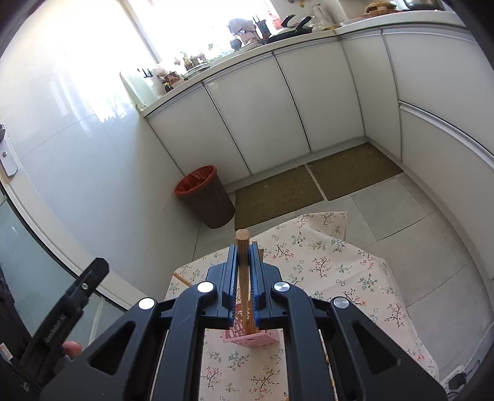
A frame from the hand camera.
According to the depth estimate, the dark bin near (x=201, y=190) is 93 cm from the camera.
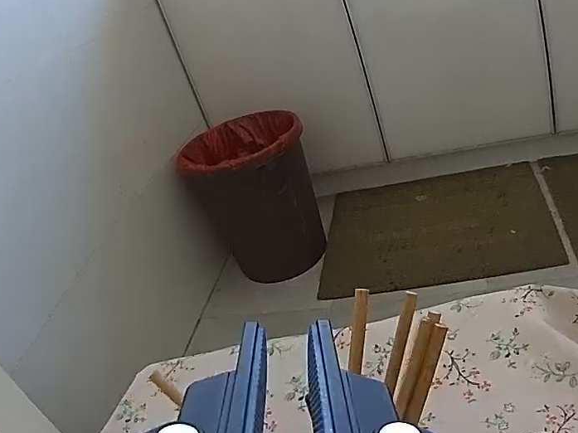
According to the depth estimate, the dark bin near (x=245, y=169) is 93 cm from the camera.
